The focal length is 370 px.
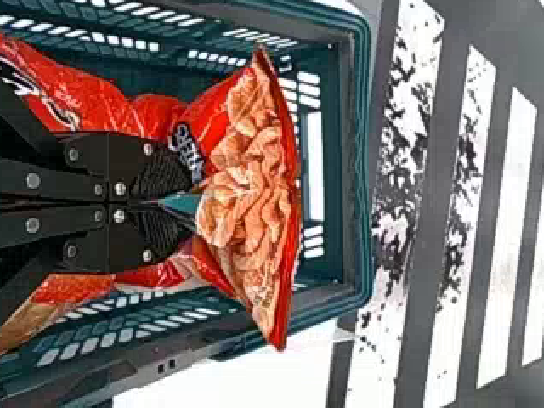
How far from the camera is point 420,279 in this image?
6.484 feet

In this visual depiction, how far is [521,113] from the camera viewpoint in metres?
2.679

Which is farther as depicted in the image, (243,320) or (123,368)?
(243,320)

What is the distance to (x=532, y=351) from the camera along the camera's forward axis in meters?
3.253

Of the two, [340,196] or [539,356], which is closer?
[340,196]

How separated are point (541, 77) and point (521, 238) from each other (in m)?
1.399

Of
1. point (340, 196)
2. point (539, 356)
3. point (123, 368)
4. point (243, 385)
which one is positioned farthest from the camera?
point (539, 356)

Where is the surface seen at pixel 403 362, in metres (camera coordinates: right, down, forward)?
(0.714, 0.863, 1.933)

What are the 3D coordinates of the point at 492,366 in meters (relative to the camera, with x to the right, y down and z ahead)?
(1.698, 1.258, 2.679)

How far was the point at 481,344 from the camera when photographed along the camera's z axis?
8.317 ft

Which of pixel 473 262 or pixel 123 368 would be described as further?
pixel 473 262

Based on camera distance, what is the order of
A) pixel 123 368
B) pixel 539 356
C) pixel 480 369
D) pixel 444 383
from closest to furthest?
pixel 123 368, pixel 444 383, pixel 480 369, pixel 539 356

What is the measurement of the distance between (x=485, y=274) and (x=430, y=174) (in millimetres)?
1058

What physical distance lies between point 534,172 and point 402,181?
78.02 inches

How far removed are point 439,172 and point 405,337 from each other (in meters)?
0.934

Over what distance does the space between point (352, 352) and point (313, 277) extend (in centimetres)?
152.8

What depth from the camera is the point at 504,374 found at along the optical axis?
2835 millimetres

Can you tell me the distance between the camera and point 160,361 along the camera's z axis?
18.4cm

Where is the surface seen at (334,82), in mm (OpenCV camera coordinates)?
(46, -90, 269)

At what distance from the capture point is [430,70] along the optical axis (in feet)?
6.221

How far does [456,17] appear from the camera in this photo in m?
2.018

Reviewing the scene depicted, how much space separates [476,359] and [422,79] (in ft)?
6.584

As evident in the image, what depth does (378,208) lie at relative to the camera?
170.9 cm
